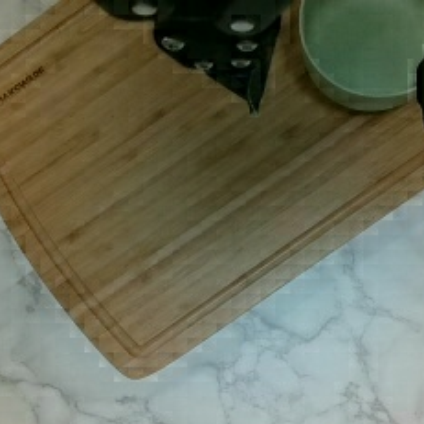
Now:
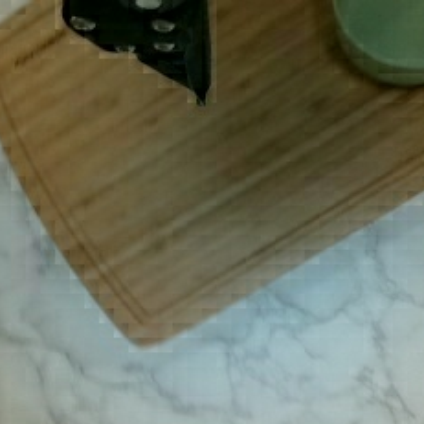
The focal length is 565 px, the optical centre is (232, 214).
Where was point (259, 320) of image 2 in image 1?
[247, 343]
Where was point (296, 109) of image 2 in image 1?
[270, 138]
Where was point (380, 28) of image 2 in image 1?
[345, 59]
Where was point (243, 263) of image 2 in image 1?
[228, 288]
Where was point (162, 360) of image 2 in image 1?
[153, 388]
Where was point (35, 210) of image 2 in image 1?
[21, 247]
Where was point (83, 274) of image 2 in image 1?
[72, 309]
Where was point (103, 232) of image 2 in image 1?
[90, 265]
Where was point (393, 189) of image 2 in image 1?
[366, 210]
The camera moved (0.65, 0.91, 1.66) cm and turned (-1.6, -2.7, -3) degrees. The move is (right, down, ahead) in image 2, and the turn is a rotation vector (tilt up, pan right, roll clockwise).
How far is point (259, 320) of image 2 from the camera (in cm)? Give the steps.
Match in image 1: (247, 343)
Lens distortion: small
With the camera's turn undone = (247, 343) rotated by (1.6, 2.7, 3) degrees = (267, 328)
Shift in x = 267 − 259 = 8 px, too small to triangulate
Depth ≈ 42.8 cm
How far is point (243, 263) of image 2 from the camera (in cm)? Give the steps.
Match in image 1: (228, 288)
Lens distortion: small
With the camera's turn undone = (228, 288) rotated by (1.6, 2.7, 3) degrees = (251, 272)
Shift in y = 272 − 263 = 9 px, too small to triangulate
Depth ≈ 41.8 cm
